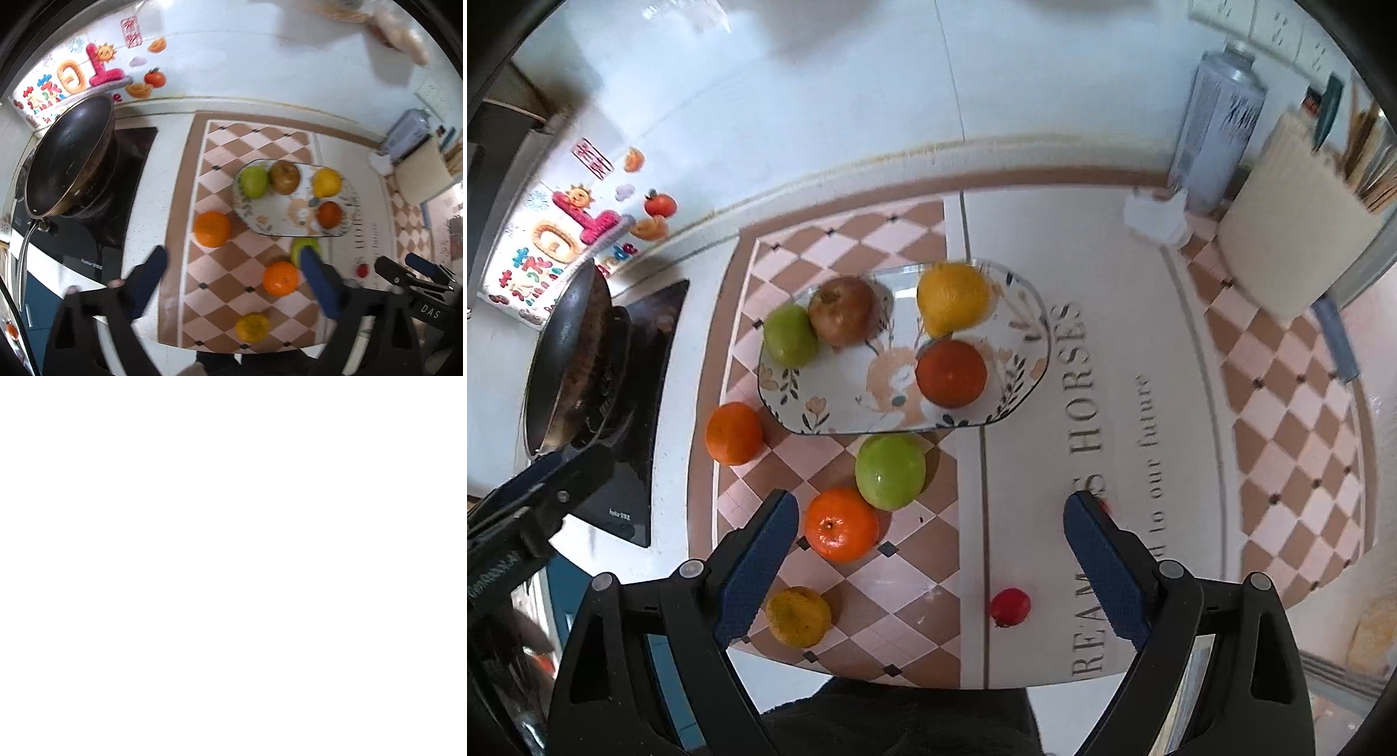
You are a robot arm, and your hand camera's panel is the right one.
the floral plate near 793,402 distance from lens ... 34 centimeters
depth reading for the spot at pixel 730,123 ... 29 centimeters
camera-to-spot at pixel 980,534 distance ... 28 centimeters
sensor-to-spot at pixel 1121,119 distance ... 29 centimeters
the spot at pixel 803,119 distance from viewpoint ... 31 centimeters
